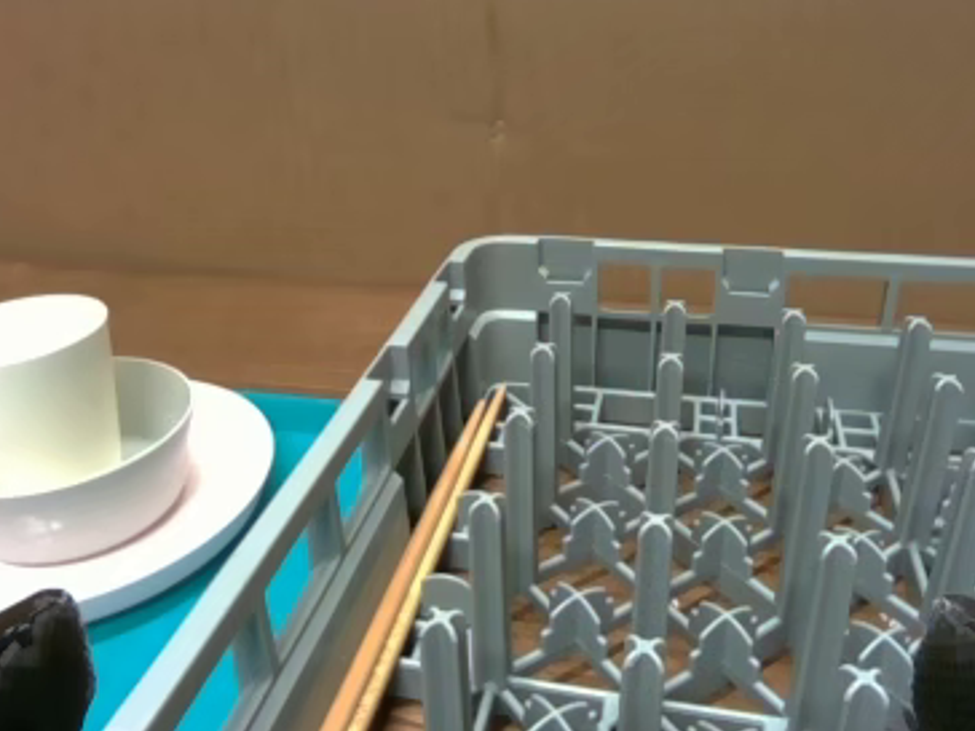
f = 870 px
How much reach is still needed along the approach axis to get level with the thin light-brown wooden stick at x=379, y=654?
Answer:
152 mm
Where's the white bowl at x=52, y=526 relative to the claw, left or right?
Answer:
Left
How far above or below the gripper's pointing line does the thin light-brown wooden stick at x=379, y=654 sit in the in-hand camera?
Answer:
Down by 158 mm
Looking at this frame, should the TCP go left to align with the thin light-brown wooden stick at x=379, y=654?
Answer:
Yep
remaining gripper advance to the white bowl at x=52, y=526?
Answer:
215 mm
